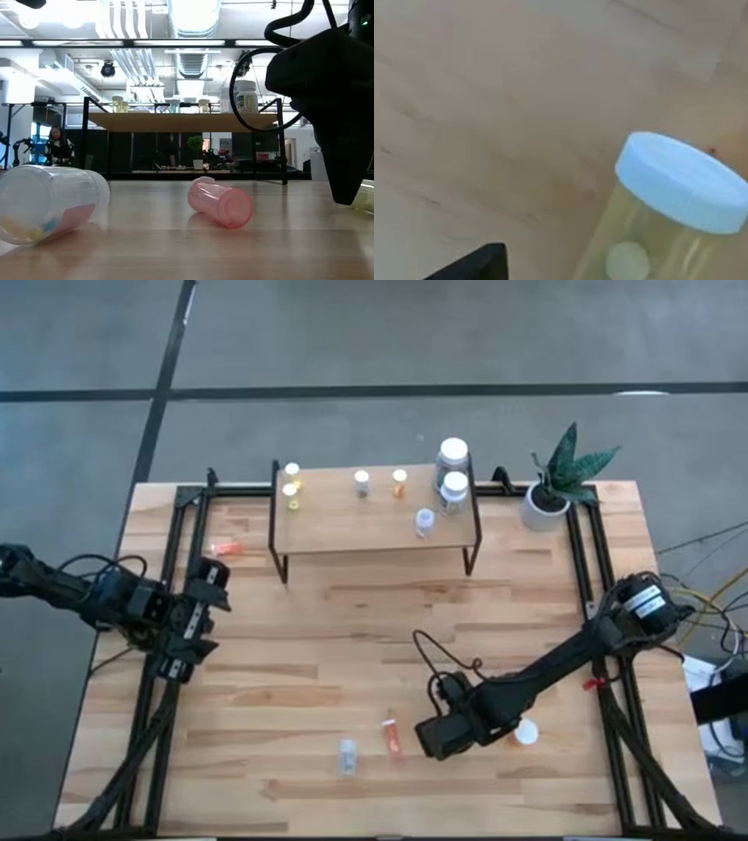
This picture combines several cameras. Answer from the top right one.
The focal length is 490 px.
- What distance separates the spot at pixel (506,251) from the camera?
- That's 11.2 cm.
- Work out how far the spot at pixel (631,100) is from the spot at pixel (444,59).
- Just about 4.2 cm.
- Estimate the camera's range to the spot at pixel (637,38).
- 10.0 cm, roughly.
